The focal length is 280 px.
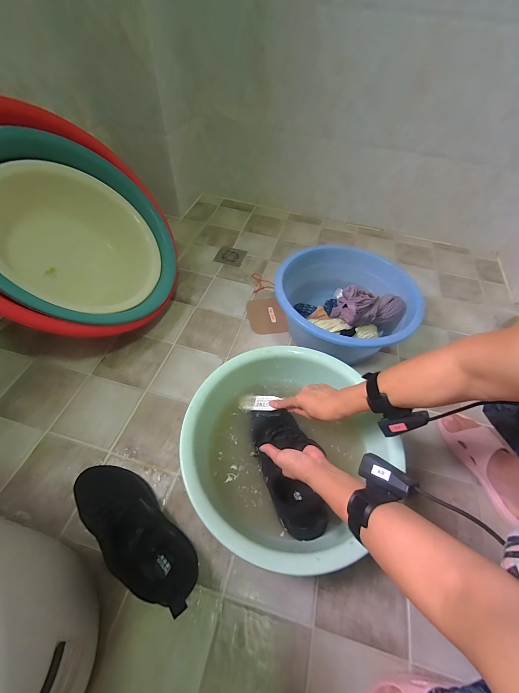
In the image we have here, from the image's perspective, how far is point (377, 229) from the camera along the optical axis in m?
1.224

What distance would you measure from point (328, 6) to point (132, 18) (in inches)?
21.39

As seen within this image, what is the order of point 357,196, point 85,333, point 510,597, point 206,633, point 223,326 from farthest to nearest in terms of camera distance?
1. point 357,196
2. point 223,326
3. point 85,333
4. point 206,633
5. point 510,597

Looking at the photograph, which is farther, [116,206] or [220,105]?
[220,105]

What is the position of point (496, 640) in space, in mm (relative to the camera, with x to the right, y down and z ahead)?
(163, 202, 192)

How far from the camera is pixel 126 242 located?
2.795 feet

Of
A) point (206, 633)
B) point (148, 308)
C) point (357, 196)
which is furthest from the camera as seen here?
point (357, 196)

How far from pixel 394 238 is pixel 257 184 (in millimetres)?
634

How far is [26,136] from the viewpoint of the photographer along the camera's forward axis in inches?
25.04

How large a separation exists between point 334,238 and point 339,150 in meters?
0.314

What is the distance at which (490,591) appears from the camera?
227 mm

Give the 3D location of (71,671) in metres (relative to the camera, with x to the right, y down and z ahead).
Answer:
(-0.244, 0.421, 0.368)

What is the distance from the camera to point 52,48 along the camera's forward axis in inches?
29.58

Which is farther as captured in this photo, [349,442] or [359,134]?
[359,134]

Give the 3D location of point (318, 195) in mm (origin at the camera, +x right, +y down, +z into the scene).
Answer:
(256, -648, 1215)

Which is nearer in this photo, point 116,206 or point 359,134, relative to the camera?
point 116,206

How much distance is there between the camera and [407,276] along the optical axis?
0.736 metres

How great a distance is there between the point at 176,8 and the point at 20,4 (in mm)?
381

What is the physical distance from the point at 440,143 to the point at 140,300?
1079mm

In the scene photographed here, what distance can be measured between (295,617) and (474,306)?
1.018 metres

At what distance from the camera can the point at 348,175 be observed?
3.691 ft

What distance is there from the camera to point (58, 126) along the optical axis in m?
0.675

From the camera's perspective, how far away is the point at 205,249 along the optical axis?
1.057 meters
